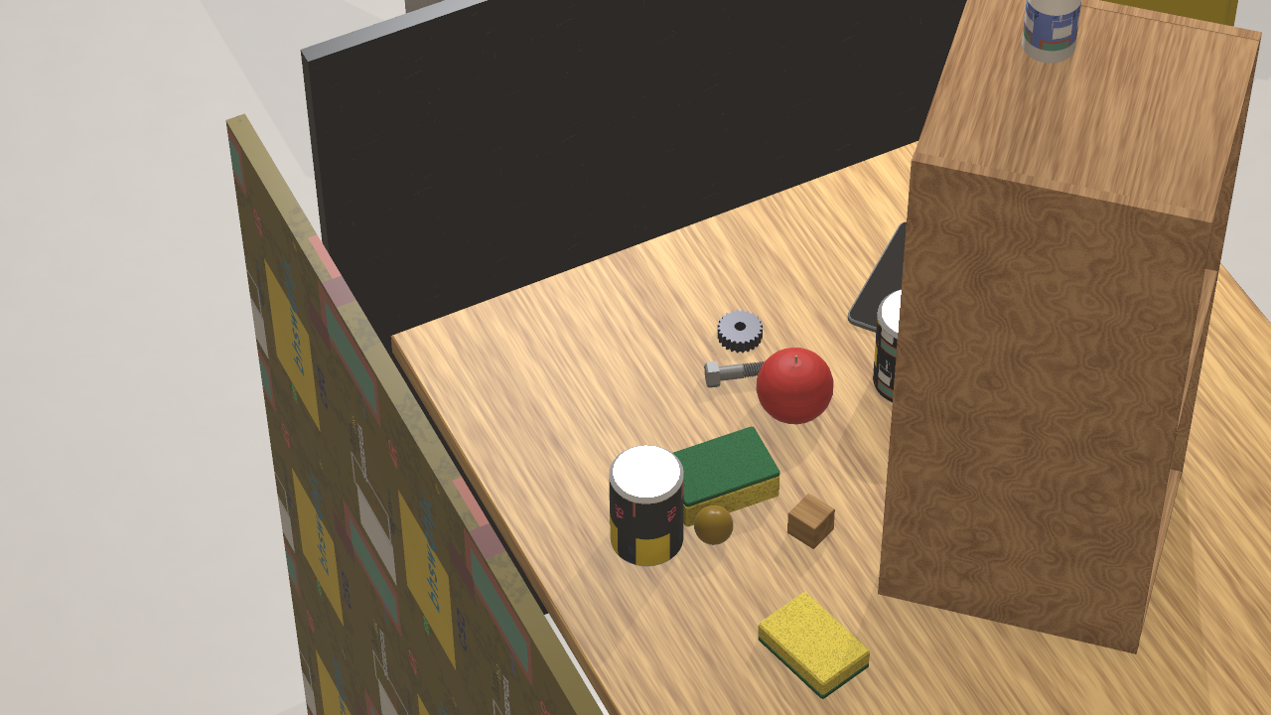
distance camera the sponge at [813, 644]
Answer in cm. Its depth is about 334 cm.
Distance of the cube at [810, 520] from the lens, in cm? It's 343 cm away.
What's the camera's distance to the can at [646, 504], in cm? The can at [646, 504] sits about 336 cm away.
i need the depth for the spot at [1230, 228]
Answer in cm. The spot at [1230, 228] sits about 484 cm away.
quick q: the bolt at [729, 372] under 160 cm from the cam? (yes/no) No.
